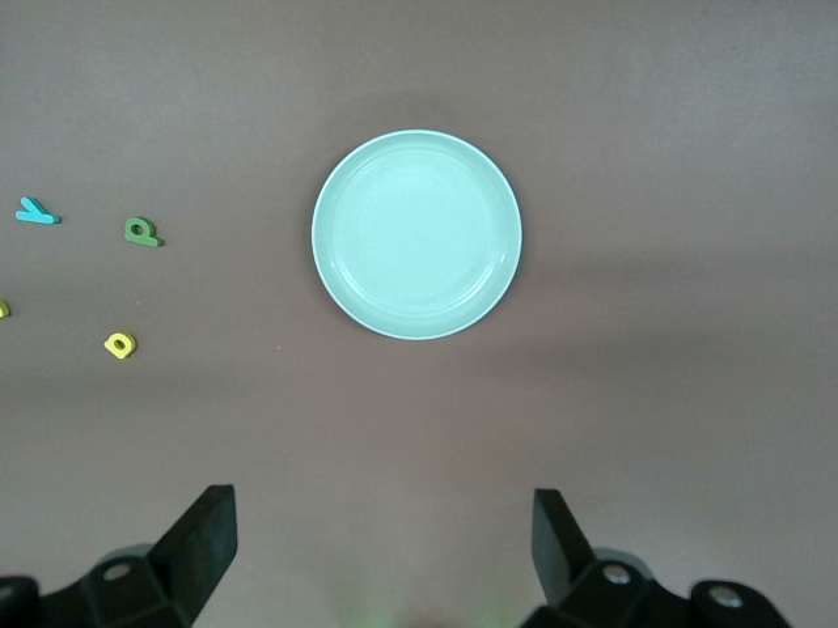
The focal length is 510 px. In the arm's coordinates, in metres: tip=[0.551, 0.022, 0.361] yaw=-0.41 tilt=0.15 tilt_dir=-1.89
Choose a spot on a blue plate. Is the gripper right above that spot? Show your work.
Blue plate: pixel (417, 221)
Going straight down, the gripper lands at: (403, 283)
Gap right in the image ≈ 0.015 m
Gap up in the image ≈ 0.061 m
Image right, in the arm's axes = (cos(yaw), sin(yaw)) = (cos(-0.41), sin(-0.41)) = (0.917, -0.399)
Image up, in the arm's axes = (-sin(yaw), cos(yaw)) = (0.399, 0.917)
Move = gap right × image right + gap up × image up = 0.015 × (0.917, -0.399) + 0.061 × (0.399, 0.917) = (0.038, 0.050) m
Goal = tip + move = (0.551, 0.022) + (0.038, 0.050) = (0.589, 0.072) m
Length of the move = √(0.038² + 0.050²) = 0.063 m
Lined up (within 0.02 m)? 0.063 ≥ 0.02, so no
